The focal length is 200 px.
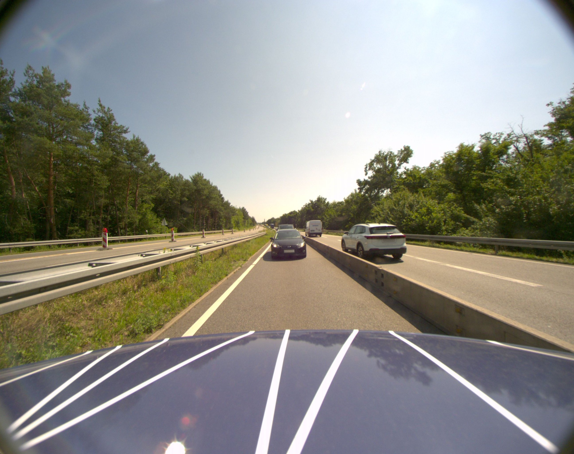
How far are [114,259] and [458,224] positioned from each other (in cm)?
2635

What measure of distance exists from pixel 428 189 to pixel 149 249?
36565 millimetres

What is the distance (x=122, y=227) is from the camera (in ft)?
94.3

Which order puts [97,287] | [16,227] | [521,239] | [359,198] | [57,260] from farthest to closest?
[359,198] → [16,227] → [521,239] → [57,260] → [97,287]

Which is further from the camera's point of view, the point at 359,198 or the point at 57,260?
the point at 359,198

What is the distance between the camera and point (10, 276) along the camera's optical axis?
6587mm

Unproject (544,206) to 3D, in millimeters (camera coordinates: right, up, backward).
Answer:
(13140, 1140, -10337)

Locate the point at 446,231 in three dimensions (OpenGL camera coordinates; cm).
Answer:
(1454, -19, -1844)

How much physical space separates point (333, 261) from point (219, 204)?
2035 inches

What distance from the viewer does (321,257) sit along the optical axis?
11.0 m

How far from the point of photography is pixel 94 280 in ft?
10.2

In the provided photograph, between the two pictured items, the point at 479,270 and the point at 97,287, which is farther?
the point at 479,270

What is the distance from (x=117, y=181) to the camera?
2810 cm

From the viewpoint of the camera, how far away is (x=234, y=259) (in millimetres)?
9924

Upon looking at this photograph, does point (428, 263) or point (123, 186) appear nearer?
point (428, 263)

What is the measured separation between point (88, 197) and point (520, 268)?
33.2 m

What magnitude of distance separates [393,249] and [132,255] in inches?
513

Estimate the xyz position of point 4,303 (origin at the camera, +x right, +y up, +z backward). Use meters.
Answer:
(-3.45, -0.90, -2.45)

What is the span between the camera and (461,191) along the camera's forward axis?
25856 millimetres

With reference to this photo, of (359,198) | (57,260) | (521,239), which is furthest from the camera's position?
(359,198)

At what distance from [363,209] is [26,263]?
159 ft

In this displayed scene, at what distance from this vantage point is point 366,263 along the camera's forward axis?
29.9 ft

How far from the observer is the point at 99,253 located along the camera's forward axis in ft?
42.7
